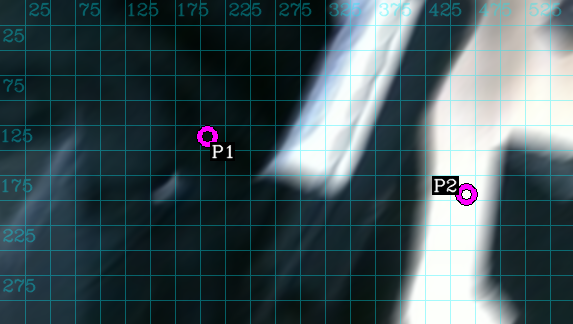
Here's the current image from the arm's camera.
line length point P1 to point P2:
7.7 centimeters
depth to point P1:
20.6 centimeters
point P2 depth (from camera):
21.8 centimeters
